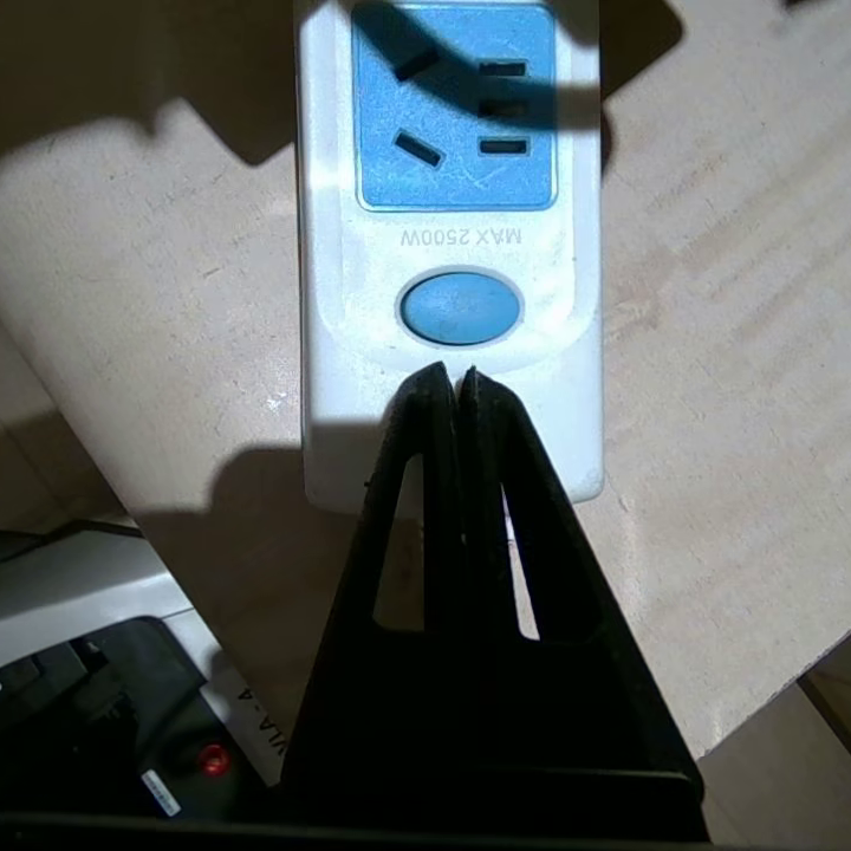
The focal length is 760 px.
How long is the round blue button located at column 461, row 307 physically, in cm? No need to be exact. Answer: 2 cm
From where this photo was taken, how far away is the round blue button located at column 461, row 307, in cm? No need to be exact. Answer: 13 cm
